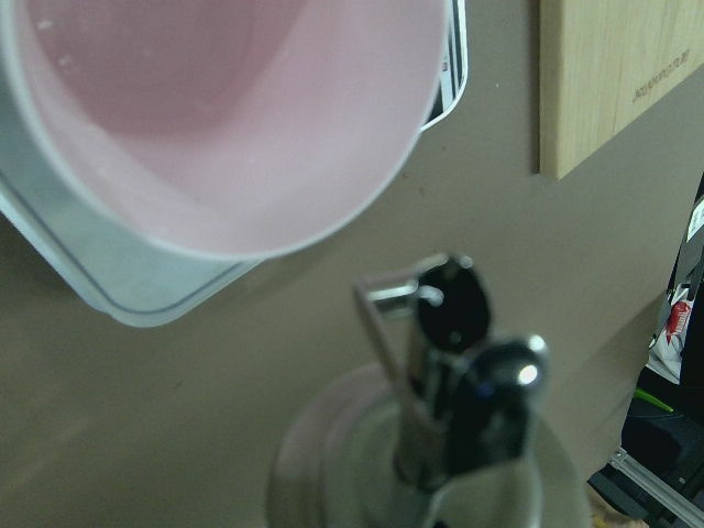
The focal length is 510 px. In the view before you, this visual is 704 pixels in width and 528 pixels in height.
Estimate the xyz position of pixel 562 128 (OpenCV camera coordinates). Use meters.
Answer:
(0.141, -0.091, 0.343)

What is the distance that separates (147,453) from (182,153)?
0.216 m

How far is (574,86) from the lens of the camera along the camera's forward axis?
32.8cm

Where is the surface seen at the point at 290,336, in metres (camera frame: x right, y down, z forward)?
(-0.038, 0.045, 0.308)

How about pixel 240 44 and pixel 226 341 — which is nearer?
pixel 240 44

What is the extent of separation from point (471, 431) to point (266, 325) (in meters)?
0.161

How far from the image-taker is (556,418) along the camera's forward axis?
0.744m

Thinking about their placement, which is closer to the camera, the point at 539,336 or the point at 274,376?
the point at 274,376

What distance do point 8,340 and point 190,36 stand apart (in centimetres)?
14.6

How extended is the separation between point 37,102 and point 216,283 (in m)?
0.131

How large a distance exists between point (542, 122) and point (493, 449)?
0.258m

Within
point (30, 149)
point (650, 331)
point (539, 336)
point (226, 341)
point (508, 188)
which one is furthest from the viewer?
point (650, 331)

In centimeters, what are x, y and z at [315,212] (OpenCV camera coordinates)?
(-0.8, -1.1, 11.2)

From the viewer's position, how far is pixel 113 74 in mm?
141

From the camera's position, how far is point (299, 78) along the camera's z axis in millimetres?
134

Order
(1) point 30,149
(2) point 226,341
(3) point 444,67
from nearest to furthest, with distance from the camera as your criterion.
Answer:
(1) point 30,149 → (3) point 444,67 → (2) point 226,341

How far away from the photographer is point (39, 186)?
150 mm

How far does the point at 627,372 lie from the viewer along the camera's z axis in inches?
34.28

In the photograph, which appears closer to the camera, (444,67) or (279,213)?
(279,213)

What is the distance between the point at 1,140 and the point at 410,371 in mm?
136

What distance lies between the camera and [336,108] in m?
0.124

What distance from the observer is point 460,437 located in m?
0.157

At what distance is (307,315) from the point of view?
30.7 cm
